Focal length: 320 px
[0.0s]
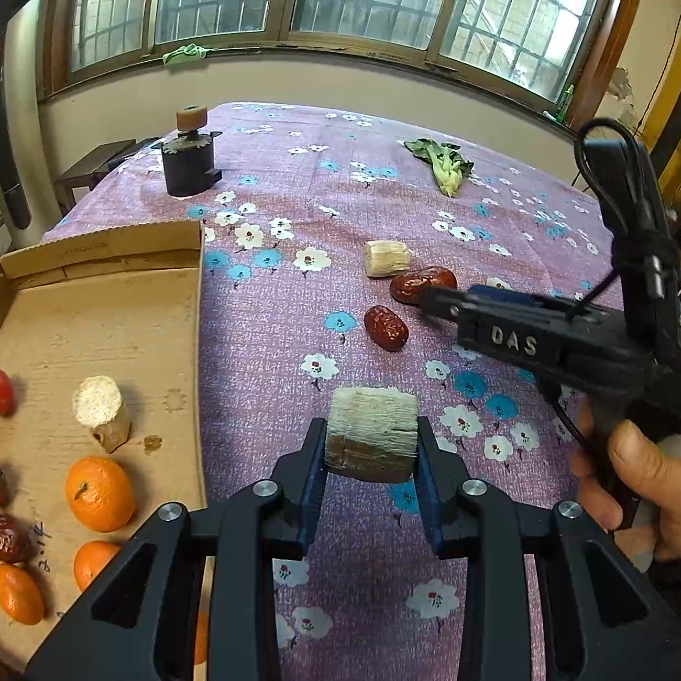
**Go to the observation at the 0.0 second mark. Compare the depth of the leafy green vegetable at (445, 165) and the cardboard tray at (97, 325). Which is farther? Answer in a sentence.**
Checking the leafy green vegetable at (445, 165) against the cardboard tray at (97, 325), the farther from the camera turns out to be the leafy green vegetable.

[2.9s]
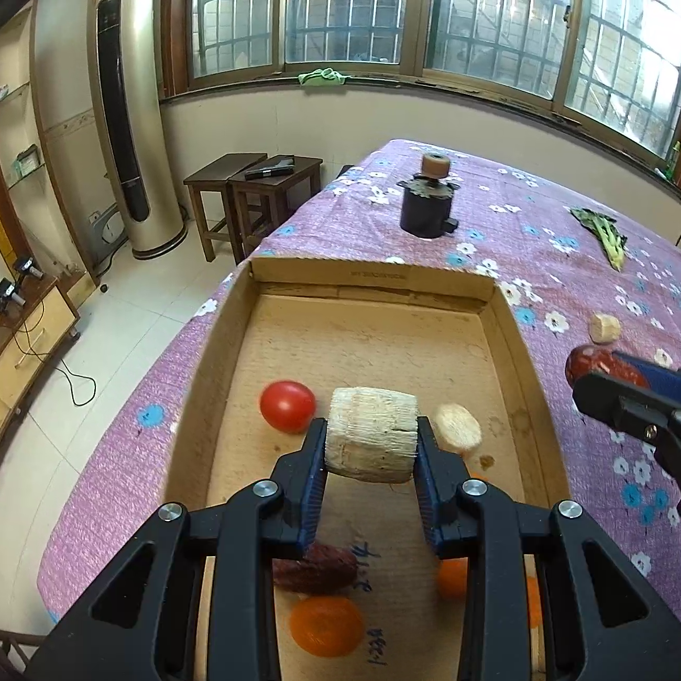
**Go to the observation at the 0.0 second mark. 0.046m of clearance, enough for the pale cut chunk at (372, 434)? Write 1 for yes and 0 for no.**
1

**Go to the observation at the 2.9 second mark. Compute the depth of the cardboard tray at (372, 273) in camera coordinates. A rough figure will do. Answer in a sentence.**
Seen from the camera, the cardboard tray at (372, 273) lies at a depth of 0.25m.

